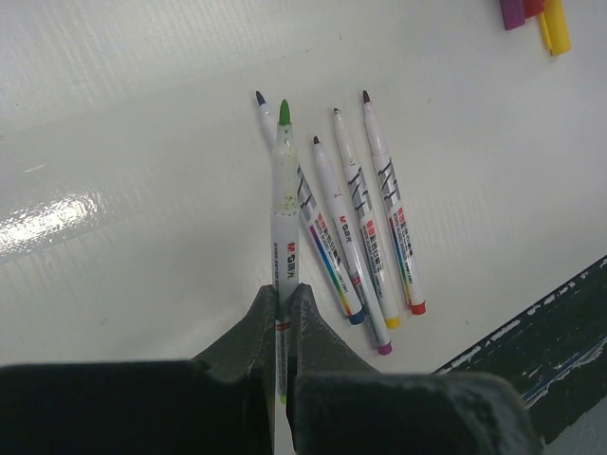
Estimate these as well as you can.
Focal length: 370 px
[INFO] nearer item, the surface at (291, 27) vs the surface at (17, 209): surface at (17, 209)
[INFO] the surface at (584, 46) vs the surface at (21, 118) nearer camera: surface at (21, 118)
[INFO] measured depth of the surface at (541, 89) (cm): 25.5
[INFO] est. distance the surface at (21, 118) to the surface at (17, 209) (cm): 3.7
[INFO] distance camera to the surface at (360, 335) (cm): 21.9
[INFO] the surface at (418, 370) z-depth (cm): 23.9
